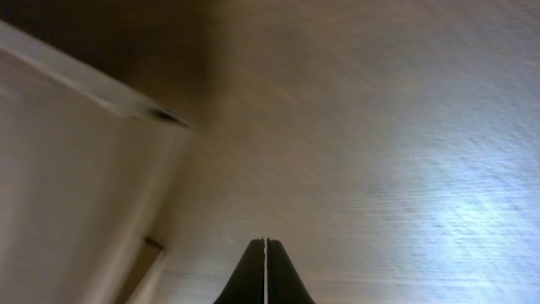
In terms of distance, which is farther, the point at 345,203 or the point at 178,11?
the point at 345,203

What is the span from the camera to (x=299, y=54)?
0.120m

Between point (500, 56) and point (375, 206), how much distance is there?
0.082m

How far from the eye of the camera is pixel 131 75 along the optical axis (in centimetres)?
14.2

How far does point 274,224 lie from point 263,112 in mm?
68

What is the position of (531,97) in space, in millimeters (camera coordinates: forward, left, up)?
(109, -101, 21)

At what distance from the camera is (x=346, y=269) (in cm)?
16.6

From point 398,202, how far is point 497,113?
0.185 feet

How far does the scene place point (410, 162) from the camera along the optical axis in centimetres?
13.0

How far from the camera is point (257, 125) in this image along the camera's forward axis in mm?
139

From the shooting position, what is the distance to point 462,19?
103mm

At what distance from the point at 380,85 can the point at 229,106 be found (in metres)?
0.070

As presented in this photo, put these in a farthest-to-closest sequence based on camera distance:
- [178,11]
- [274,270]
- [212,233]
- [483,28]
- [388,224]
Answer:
1. [212,233]
2. [388,224]
3. [178,11]
4. [483,28]
5. [274,270]

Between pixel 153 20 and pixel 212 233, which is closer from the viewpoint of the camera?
pixel 153 20

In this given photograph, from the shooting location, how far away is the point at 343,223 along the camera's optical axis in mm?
152

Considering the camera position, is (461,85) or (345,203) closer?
(461,85)

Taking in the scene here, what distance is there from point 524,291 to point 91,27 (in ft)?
0.845

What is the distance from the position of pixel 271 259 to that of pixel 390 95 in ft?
0.280

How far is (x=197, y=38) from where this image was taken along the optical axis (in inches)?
4.97

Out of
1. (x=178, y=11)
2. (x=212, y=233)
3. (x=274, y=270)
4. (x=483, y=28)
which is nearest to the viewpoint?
(x=274, y=270)

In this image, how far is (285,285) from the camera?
6.3 centimetres

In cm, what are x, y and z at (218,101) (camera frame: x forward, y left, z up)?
(13.7, 2.5, 2.5)

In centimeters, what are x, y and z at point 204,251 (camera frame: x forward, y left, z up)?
(18.6, 4.4, -6.6)
